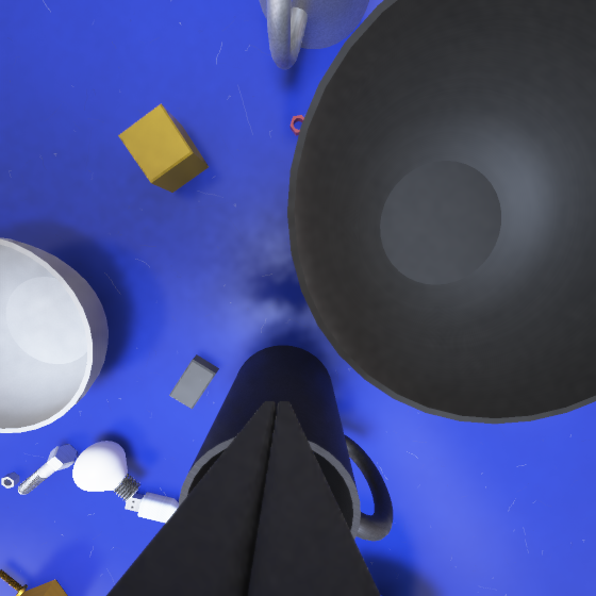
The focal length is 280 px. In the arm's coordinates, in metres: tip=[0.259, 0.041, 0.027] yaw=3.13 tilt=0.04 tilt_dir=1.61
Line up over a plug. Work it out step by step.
Plug: pixel (152, 506)
Where the gripper would land: (287, 337)
Offset right in the picture ≈ -0.107 m
Offset up in the picture ≈ -0.133 m
Picture right, in the arm's axes = (cos(yaw), sin(yaw)) = (cos(3.13), sin(3.13)) = (-1.000, 0.012)
Picture up, in the arm's axes = (-sin(yaw), cos(yaw)) = (-0.012, -1.000)
Move = offset right × picture right + offset up × picture up = -0.107 × (-1.000, 0.012) + (-0.133) × (-0.012, -1.000) = (0.109, 0.132) m
New position = tip + move = (0.259, 0.041) + (0.109, 0.132) = (0.368, 0.173) m
Length of the move = √(0.109² + 0.132²) = 0.171 m
Lined up already (within 0.02 m)? 0.171 ≥ 0.02, so no
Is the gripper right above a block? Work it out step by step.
Block: pixel (194, 381)
Where the gripper would land: (287, 337)
Offset right in the picture ≈ -0.068 m
Offset up in the picture ≈ -0.028 m
Picture right, in the arm's axes = (cos(yaw), sin(yaw)) = (cos(3.13), sin(3.13)) = (-1.000, 0.012)
Picture up, in the arm's axes = (-sin(yaw), cos(yaw)) = (-0.012, -1.000)
Move = offset right × picture right + offset up × picture up = -0.068 × (-1.000, 0.012) + (-0.028) × (-0.012, -1.000) = (0.068, 0.027) m
New position = tip + move = (0.259, 0.041) + (0.068, 0.027) = (0.327, 0.068) m
Length of the move = √(0.068² + 0.027²) = 0.073 m
Lined up (within 0.02 m)? 0.073 ≥ 0.02, so no
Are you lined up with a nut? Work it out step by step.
Nut: pixel (295, 120)
Where the gripper would land: (287, 337)
Offset right in the picture ≈ 0.007 m
Offset up in the picture ≈ 0.145 m
Picture right, in the arm's axes = (cos(yaw), sin(yaw)) = (cos(3.13), sin(3.13)) = (-1.000, 0.012)
Picture up, in the arm's axes = (-sin(yaw), cos(yaw)) = (-0.012, -1.000)
Move = offset right × picture right + offset up × picture up = 0.007 × (-1.000, 0.012) + 0.145 × (-0.012, -1.000) = (-0.009, -0.145) m
New position = tip + move = (0.259, 0.041) + (-0.009, -0.145) = (0.250, -0.104) m
Length of the move = √((-0.009)² + (-0.145)²) = 0.145 m
Lined up (within 0.02 m)? 0.145 ≥ 0.02, so no
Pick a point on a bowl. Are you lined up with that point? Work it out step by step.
Bowl: pixel (457, 205)
Where the gripper would land: (287, 337)
Offset right in the picture ≈ 0.114 m
Offset up in the picture ≈ 0.091 m
Picture right, in the arm's axes = (cos(yaw), sin(yaw)) = (cos(3.13), sin(3.13)) = (-1.000, 0.012)
Picture up, in the arm's axes = (-sin(yaw), cos(yaw)) = (-0.012, -1.000)
Move = offset right × picture right + offset up × picture up = 0.114 × (-1.000, 0.012) + 0.091 × (-0.012, -1.000) = (-0.115, -0.090) m
New position = tip + move = (0.259, 0.041) + (-0.115, -0.090) = (0.144, -0.049) m
Length of the move = √((-0.115)² + (-0.090)²) = 0.146 m
Lined up (within 0.02 m)? 0.146 ≥ 0.02, so no
